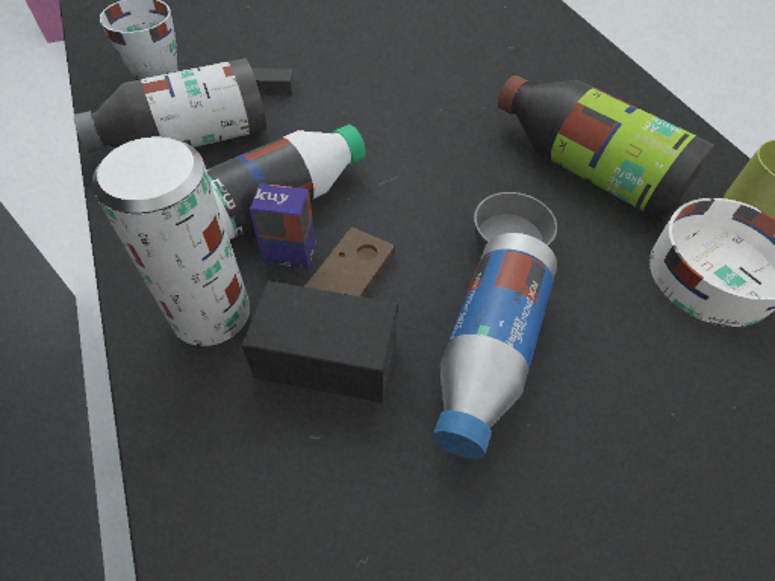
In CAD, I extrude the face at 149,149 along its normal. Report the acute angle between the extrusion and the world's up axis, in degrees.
0°
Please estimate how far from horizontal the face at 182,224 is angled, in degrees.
90°
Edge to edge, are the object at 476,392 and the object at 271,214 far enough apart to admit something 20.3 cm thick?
Nope
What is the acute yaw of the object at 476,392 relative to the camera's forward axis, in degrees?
20°
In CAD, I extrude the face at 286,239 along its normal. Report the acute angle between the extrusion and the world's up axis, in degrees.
90°
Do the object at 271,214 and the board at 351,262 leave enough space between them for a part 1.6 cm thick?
Nope
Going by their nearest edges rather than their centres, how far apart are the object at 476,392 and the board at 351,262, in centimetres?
6.5 cm
